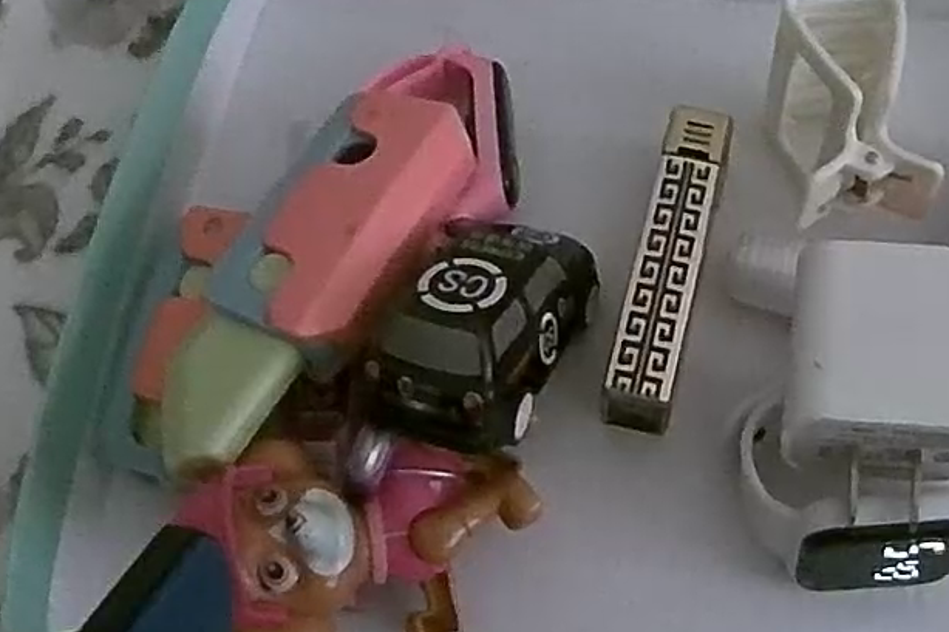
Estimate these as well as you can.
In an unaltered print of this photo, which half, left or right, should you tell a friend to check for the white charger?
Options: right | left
right
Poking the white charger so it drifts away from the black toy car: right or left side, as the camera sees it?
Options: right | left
left
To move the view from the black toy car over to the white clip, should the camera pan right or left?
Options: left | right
right
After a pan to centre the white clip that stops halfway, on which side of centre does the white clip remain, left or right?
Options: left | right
right
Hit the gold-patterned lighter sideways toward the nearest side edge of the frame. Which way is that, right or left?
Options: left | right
right
